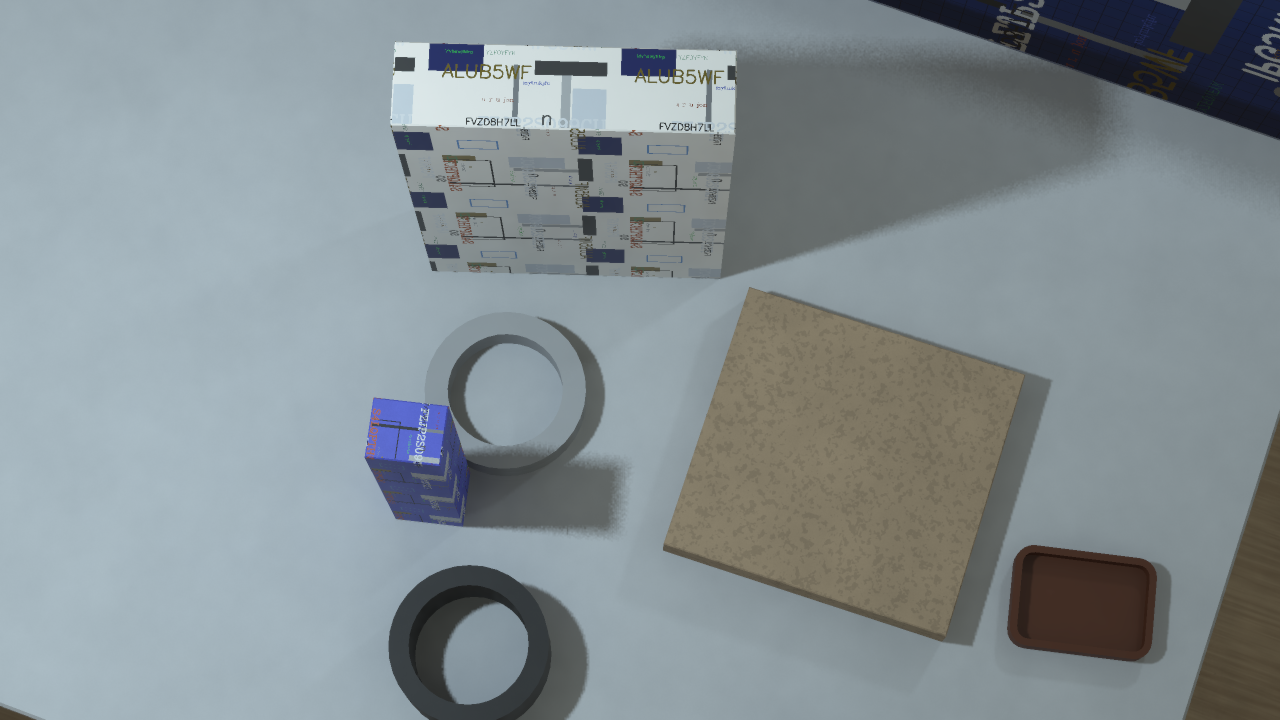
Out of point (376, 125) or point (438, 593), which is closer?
point (438, 593)

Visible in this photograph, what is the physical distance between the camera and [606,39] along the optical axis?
5.729ft

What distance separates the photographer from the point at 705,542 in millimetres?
1632

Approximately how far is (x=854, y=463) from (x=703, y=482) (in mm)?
100

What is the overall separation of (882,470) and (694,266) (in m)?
0.185

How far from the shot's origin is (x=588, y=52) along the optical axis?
1431 millimetres

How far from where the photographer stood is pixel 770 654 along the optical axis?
5.380ft

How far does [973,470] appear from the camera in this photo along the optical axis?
1644 mm

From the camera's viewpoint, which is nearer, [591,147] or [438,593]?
[591,147]

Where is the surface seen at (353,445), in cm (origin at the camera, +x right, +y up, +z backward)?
(-19.1, -5.7, -167.5)

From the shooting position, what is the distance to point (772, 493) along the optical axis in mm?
1640

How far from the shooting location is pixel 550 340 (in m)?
1.668

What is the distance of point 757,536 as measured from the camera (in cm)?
163.3

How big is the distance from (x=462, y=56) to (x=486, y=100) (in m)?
0.030

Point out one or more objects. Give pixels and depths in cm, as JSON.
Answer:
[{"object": "tray", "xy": [1082, 603], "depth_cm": 164.5}]

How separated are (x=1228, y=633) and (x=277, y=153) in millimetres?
1097

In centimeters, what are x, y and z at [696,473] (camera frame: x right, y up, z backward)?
(3.7, -7.4, -164.3)

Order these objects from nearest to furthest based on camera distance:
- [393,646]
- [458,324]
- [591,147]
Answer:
[591,147]
[393,646]
[458,324]
